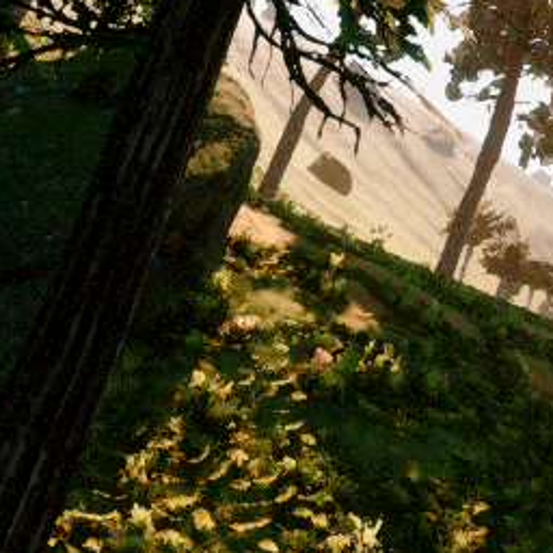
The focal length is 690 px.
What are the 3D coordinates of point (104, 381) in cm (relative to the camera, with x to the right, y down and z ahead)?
(-79, 46, 372)

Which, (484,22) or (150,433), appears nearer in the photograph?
(150,433)

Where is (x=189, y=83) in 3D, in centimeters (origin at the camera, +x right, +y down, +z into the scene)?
(-43, -98, 346)

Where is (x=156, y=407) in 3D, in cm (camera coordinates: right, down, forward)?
(-108, 116, 735)

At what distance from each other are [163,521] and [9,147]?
4.05 meters

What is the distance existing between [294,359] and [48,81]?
443 cm

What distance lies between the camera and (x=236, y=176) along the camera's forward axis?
8.75 meters

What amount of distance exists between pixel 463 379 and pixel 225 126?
4.57 m

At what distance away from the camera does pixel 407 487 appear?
22.5ft

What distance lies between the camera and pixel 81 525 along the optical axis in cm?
613

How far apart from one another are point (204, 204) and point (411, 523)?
13.0ft

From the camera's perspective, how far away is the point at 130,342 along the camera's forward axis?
307 inches

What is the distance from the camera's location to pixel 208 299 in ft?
27.3

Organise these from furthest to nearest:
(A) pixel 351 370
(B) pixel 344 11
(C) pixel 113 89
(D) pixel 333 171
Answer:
(D) pixel 333 171, (C) pixel 113 89, (A) pixel 351 370, (B) pixel 344 11

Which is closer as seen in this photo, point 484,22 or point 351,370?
point 351,370

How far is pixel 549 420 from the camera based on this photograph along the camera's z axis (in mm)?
9854

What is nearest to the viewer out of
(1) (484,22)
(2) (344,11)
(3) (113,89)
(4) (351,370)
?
(2) (344,11)

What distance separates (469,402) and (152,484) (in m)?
4.07

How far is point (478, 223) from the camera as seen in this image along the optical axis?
52580 millimetres

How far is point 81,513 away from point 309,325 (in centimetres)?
341

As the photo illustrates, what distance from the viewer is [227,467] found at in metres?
6.69

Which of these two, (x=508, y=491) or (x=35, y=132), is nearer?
(x=508, y=491)

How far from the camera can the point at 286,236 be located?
1122 cm
